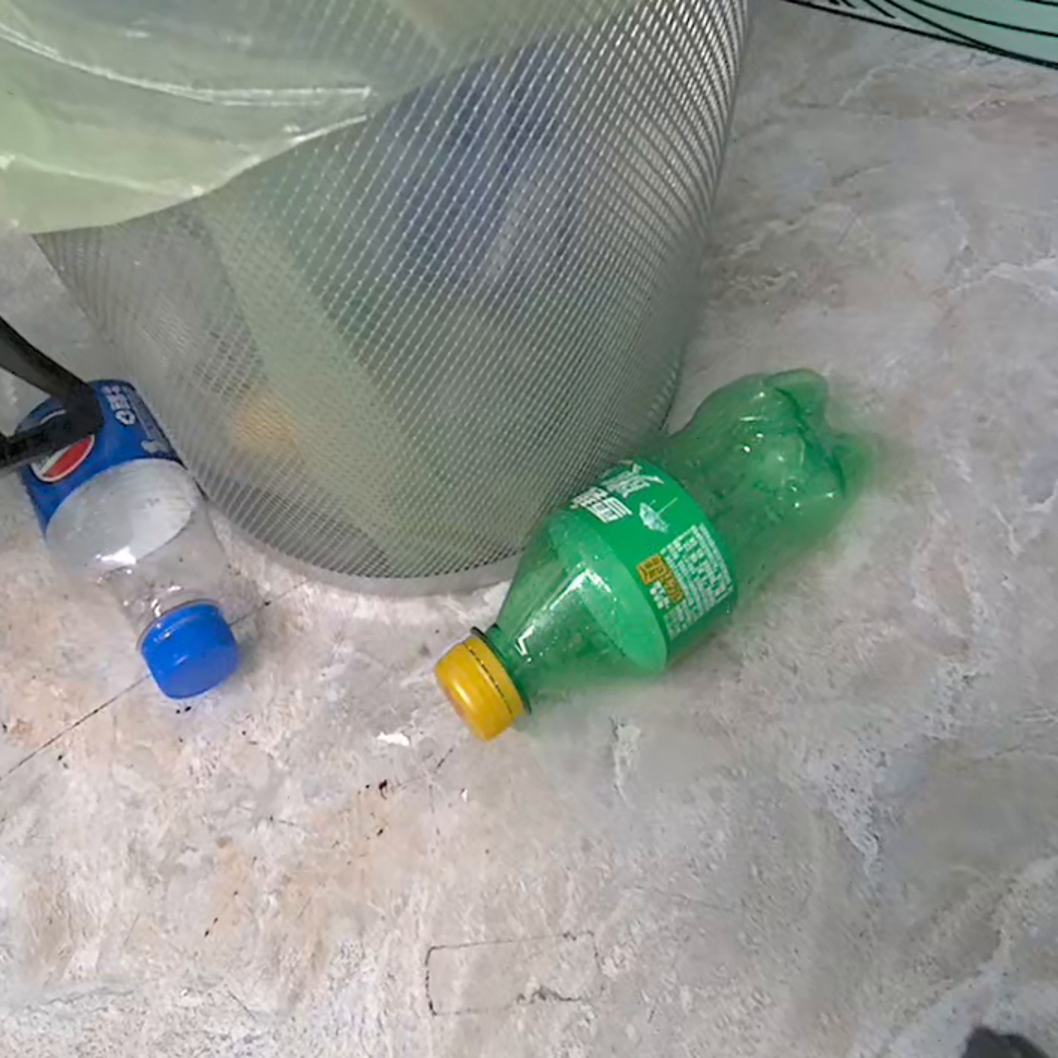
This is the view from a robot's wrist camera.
distance from camera to the green bottle at pixel (700, 516)?
A. 12.6 inches
B. 5.5 inches
C. 8.3 inches
Answer:
A.
The green bottle at pixel (700, 516) width?
A. 2.2 inches
B. 6.8 inches
C. 3.9 inches
Answer:
A.
Give an estimate of the overall length of the green bottle at pixel (700, 516).
A. 11.4 inches
B. 3.3 inches
C. 6.2 inches
D. 1.8 inches
Answer:
C.
